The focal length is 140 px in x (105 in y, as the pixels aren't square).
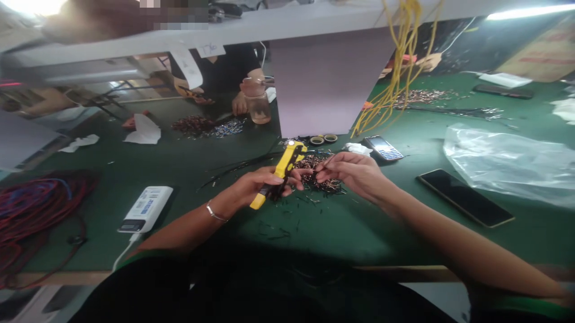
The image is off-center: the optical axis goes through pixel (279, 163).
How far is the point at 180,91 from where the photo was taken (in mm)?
578

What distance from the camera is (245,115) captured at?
63.6cm

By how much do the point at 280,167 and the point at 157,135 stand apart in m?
0.650

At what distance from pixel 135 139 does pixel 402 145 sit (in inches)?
39.41

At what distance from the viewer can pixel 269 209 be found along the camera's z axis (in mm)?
354

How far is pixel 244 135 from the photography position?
55.1 centimetres

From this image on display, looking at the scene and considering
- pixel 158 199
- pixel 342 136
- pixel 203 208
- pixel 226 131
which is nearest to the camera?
pixel 203 208

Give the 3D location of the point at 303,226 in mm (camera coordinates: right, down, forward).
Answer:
(56, 193, 327)

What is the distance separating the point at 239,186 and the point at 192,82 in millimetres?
225

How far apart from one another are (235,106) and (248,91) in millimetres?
195

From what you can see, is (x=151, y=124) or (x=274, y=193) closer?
(x=274, y=193)

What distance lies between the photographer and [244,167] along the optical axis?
44.9 centimetres

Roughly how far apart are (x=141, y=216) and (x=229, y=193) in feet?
0.952

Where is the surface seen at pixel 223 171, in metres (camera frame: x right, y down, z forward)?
(-0.176, 0.036, 0.450)

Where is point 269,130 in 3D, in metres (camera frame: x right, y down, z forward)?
(-0.036, -0.167, 0.547)

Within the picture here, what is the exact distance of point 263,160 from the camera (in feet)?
1.505

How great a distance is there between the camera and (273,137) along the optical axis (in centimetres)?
51.6

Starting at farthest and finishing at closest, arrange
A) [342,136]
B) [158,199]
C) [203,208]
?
[342,136] > [158,199] > [203,208]

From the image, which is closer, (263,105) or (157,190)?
(157,190)

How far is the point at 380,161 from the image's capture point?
1.386 feet

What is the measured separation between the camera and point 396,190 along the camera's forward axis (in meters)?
0.223

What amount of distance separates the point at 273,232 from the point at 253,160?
27.3 centimetres

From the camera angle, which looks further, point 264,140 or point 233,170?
point 264,140
